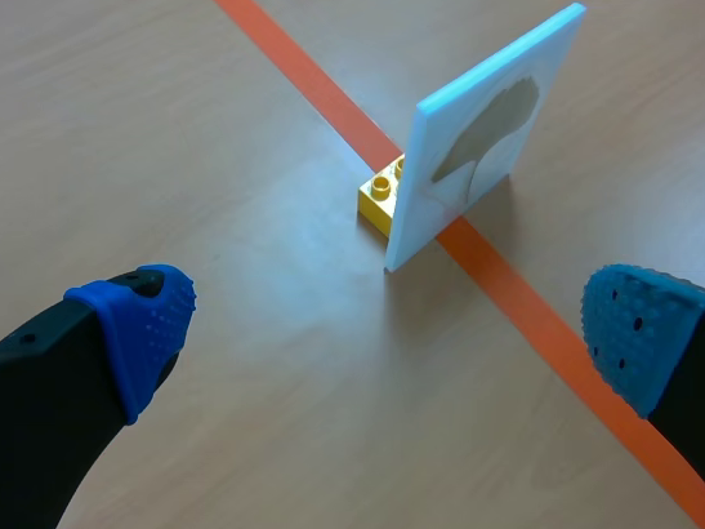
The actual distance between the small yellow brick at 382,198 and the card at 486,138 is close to fifty-three millimetres.
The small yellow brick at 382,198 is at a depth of two hundred twenty-eight millimetres.
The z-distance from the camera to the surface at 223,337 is two hundred twenty-one millimetres.
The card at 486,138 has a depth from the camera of one hundred ninety-eight millimetres.
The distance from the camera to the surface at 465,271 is two hundred thirty-six millimetres.
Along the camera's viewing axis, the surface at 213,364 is two hundred seventeen millimetres out.
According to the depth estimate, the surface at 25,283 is two hundred twenty-eight millimetres from the camera.
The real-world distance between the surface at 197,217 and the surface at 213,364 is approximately seventy-two millimetres.
